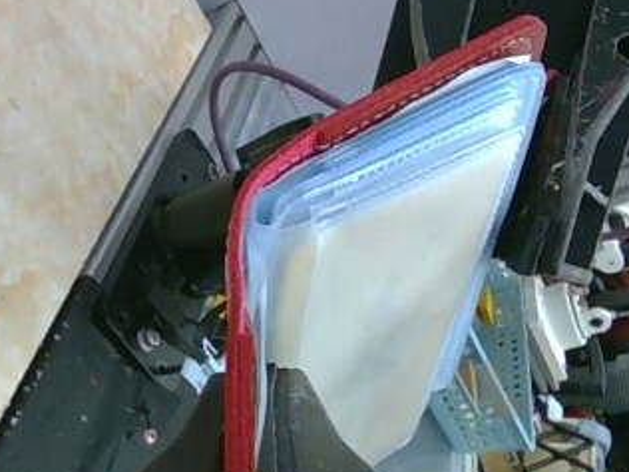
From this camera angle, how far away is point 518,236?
23.6 cm

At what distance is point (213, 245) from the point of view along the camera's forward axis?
498 mm

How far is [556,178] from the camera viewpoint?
9.29 inches

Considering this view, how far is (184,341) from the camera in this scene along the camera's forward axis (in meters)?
0.498

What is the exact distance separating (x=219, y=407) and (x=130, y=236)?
387 millimetres

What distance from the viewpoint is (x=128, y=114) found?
1.810ft

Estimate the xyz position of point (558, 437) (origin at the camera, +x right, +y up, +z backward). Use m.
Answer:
(0.871, -0.724, -3.110)

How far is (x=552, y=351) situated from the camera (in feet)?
4.555

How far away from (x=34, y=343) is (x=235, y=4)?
443 mm

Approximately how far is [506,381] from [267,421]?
0.846m

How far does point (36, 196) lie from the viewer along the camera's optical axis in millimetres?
440

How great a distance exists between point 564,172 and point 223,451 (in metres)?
0.161

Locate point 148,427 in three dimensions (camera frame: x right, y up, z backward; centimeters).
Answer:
(-9.0, -10.3, -45.6)

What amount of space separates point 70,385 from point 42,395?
0.022 metres

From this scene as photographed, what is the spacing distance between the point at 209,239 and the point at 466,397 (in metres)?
0.453

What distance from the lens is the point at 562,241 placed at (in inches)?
9.44

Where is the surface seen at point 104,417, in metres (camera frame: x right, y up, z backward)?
(-0.107, -0.092, -0.429)

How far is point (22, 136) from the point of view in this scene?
1.462ft
